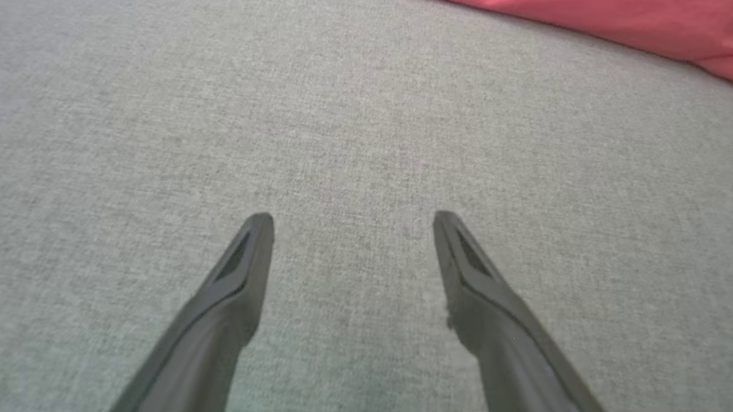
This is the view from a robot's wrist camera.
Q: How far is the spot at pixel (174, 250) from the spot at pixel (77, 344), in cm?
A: ~3.7 cm
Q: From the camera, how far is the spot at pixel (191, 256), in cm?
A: Maybe 13.1 cm.
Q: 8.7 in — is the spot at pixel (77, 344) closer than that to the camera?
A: Yes
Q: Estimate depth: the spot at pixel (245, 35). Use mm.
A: 211 mm, roughly.
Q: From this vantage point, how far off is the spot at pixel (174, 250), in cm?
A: About 13.1 cm from the camera.
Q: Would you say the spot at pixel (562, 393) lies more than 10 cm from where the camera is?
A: No
